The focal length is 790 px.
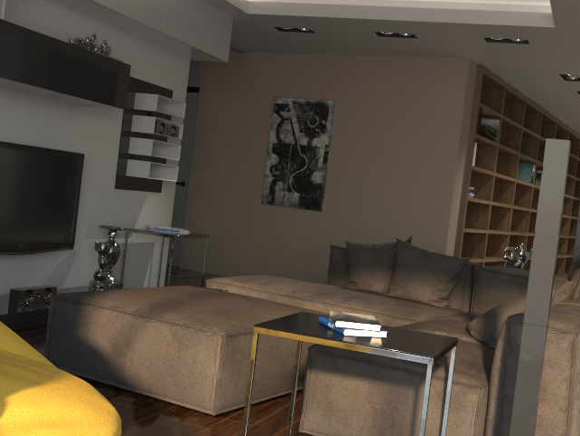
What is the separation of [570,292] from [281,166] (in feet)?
16.7

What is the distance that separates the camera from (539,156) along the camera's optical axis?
11.1 meters

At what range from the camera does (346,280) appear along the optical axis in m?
5.48

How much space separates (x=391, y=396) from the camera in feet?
10.1

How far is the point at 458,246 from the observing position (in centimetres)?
783

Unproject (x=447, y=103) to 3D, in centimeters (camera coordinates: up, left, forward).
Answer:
(111, -154, 766)

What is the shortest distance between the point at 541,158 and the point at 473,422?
8.81 m

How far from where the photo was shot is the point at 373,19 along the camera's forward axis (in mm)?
6479

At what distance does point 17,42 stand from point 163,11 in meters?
1.62

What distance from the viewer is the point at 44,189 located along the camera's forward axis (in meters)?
5.43

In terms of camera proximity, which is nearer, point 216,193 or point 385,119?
point 385,119

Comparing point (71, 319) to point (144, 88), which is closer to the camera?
point (71, 319)

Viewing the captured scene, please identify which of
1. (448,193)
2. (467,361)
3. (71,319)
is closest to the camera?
(467,361)

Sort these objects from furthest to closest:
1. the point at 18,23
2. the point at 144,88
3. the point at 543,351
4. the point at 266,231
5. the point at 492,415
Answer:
the point at 266,231
the point at 144,88
the point at 18,23
the point at 492,415
the point at 543,351

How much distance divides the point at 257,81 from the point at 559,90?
11.0 feet

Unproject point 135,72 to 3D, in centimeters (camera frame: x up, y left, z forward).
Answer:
(117, 124, 650)

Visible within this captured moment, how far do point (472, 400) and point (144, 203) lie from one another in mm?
4451

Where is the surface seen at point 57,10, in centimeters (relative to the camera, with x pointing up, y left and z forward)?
(142, 159, 553)

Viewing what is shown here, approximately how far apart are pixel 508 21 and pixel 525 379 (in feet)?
14.0

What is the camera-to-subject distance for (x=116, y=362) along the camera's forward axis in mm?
3662

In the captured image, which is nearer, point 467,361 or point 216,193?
point 467,361

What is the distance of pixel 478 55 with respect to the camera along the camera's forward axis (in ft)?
24.2

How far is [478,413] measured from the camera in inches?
114
